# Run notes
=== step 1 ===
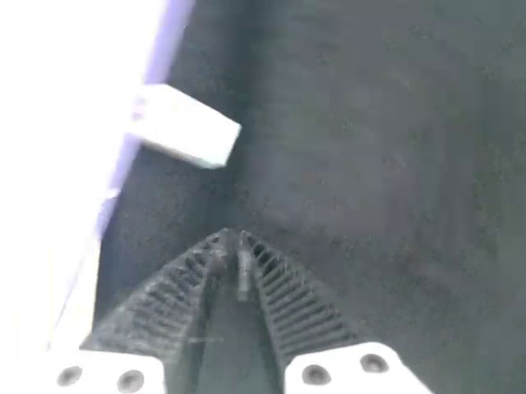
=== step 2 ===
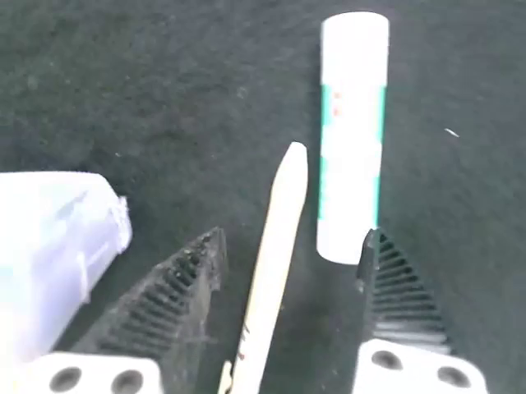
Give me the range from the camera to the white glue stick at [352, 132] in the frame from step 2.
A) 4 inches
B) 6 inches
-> B
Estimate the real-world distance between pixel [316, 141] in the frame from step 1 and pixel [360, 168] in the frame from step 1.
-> 1 inch
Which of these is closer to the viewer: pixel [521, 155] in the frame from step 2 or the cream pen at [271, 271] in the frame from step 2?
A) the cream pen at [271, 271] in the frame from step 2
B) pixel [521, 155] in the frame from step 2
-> A
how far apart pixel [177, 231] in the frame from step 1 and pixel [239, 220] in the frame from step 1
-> 1 inch
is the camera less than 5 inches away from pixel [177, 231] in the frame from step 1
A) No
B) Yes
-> A
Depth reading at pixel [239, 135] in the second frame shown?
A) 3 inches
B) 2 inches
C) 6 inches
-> C
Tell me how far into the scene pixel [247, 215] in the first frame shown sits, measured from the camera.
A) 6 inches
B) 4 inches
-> A
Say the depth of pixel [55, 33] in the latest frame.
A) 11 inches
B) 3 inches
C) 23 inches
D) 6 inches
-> D
